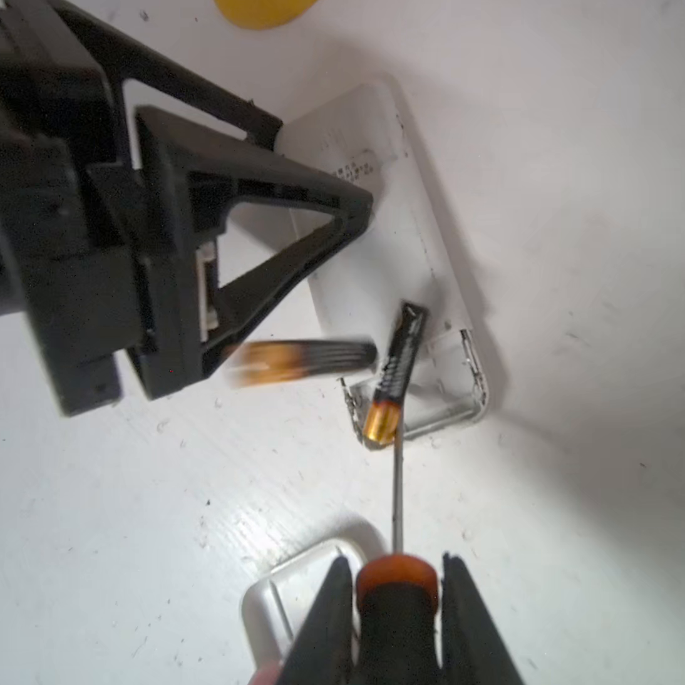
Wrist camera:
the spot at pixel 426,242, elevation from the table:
16 mm.
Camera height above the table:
159 mm.
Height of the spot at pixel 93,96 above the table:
92 mm.
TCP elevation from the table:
63 mm.
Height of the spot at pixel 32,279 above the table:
102 mm.
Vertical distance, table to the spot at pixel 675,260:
0 mm.
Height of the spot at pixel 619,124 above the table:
0 mm.
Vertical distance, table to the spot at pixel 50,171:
108 mm.
